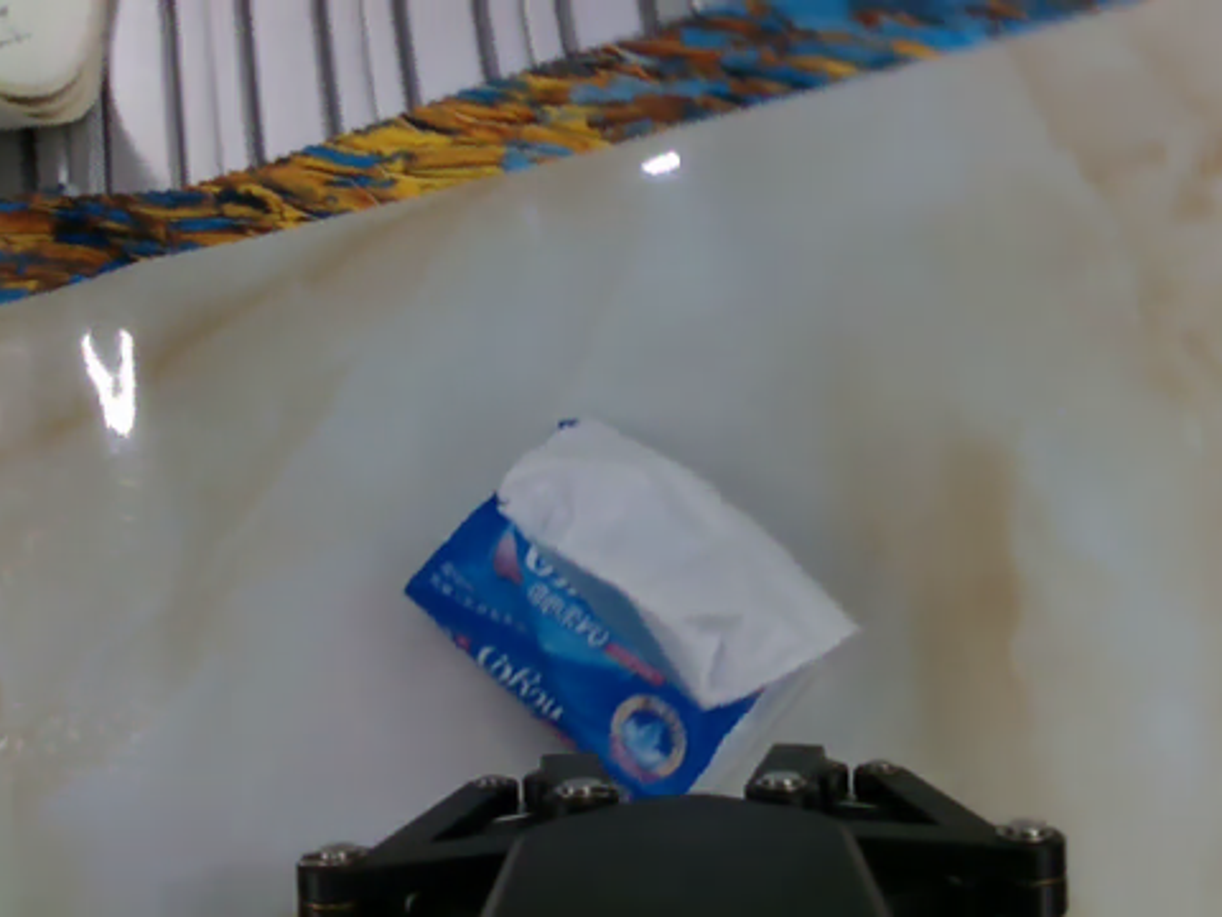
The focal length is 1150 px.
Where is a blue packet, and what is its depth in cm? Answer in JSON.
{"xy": [581, 666], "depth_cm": 41.8}
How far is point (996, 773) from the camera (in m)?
0.44
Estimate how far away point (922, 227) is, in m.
0.49
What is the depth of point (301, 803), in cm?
47.4
